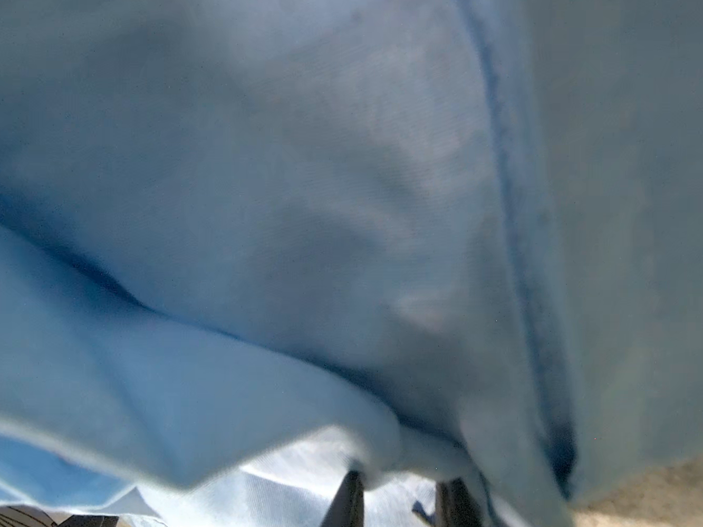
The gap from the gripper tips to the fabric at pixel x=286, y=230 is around 7.0 centimeters.
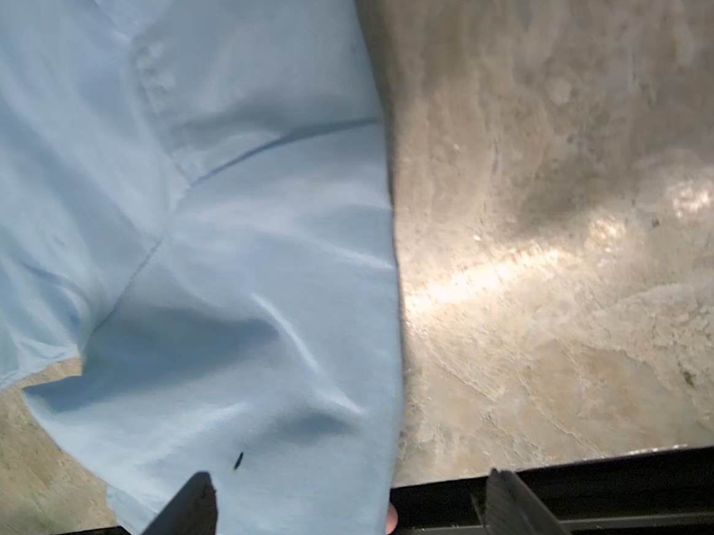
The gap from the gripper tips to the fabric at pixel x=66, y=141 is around 18.9 centimeters.
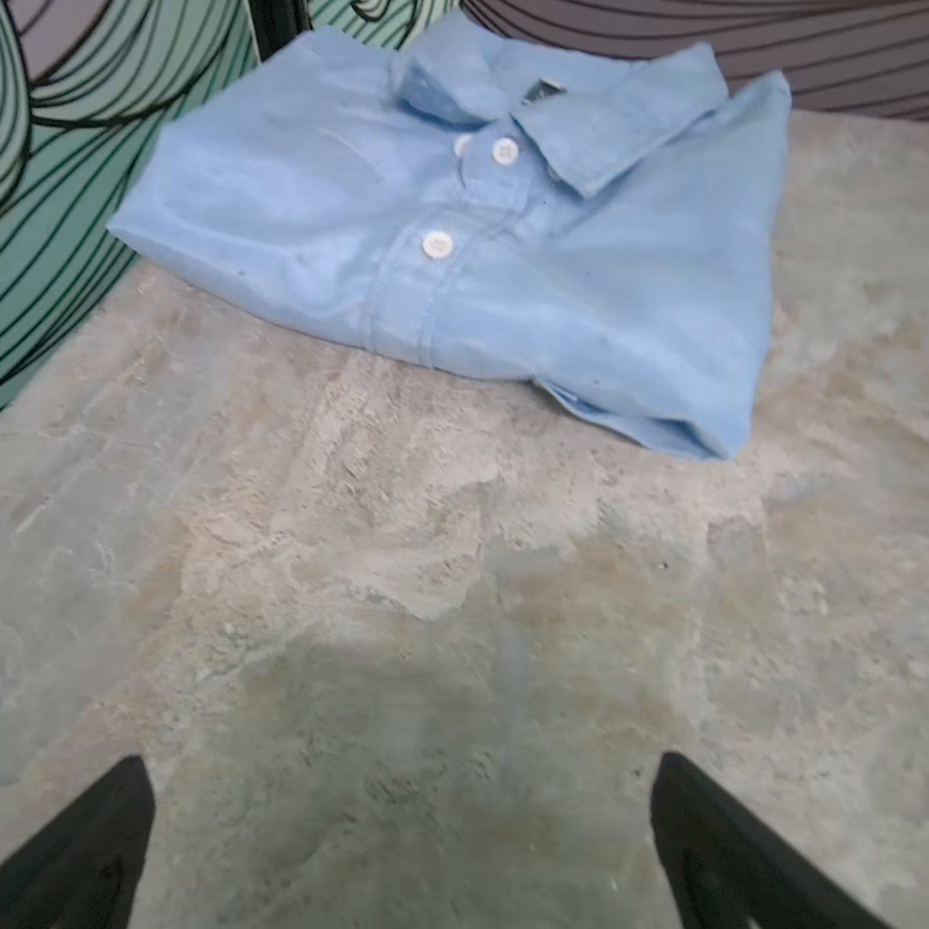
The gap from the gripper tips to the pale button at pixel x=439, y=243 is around 16.8 centimeters.
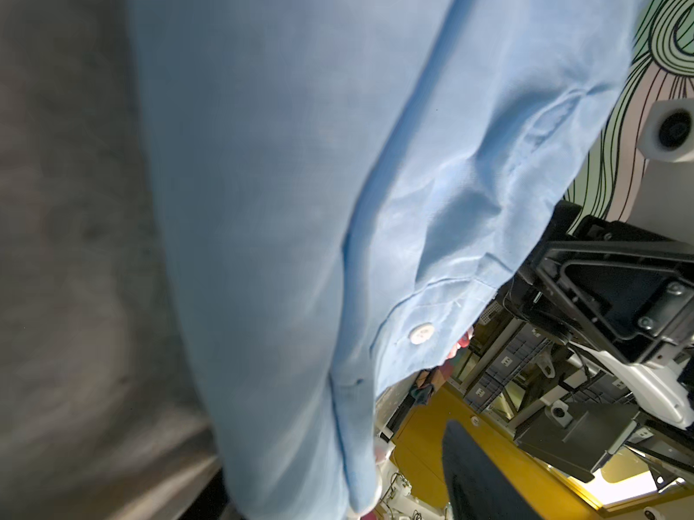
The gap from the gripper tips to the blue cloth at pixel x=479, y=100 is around 9.4 centimeters.
